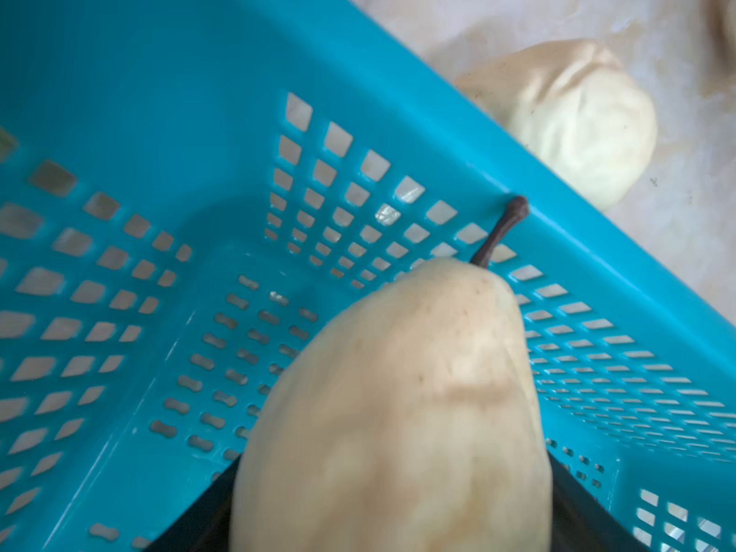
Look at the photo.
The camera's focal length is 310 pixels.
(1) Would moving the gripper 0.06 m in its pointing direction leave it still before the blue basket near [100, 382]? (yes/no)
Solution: no
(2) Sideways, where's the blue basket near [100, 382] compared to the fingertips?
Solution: left: 0.117 m
